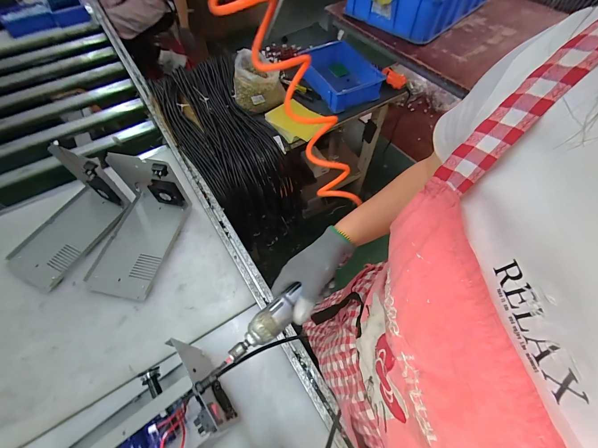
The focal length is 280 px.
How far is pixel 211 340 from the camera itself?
1.923ft

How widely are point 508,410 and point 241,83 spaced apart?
965 mm

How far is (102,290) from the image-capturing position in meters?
0.639

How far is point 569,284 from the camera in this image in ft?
0.506

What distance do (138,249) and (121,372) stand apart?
27.7 cm

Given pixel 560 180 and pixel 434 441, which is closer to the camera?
pixel 560 180

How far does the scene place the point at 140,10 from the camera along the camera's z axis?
1526mm

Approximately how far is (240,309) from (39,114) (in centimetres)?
127.9

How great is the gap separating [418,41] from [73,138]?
4.597 ft

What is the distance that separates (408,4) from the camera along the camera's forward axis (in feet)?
3.429

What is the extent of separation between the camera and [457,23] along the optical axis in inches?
45.65

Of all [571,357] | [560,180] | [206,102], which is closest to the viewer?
[571,357]

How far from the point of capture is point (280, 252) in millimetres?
1498

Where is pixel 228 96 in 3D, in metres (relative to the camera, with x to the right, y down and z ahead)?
(-0.244, -0.442, 0.956)

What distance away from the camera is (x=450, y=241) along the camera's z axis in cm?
20.9

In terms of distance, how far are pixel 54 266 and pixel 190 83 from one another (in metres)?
0.696

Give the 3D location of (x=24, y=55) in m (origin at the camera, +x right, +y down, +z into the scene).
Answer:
(-1.257, -0.773, 1.266)

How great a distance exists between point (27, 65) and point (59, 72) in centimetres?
24.9

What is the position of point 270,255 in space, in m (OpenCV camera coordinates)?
(-0.156, 0.172, 1.486)

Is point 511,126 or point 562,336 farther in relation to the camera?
point 511,126

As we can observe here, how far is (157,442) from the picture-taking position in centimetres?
39.2

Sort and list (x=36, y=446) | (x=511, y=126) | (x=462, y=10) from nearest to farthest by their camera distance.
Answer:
(x=511, y=126) → (x=36, y=446) → (x=462, y=10)

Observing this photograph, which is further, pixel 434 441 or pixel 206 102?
pixel 206 102
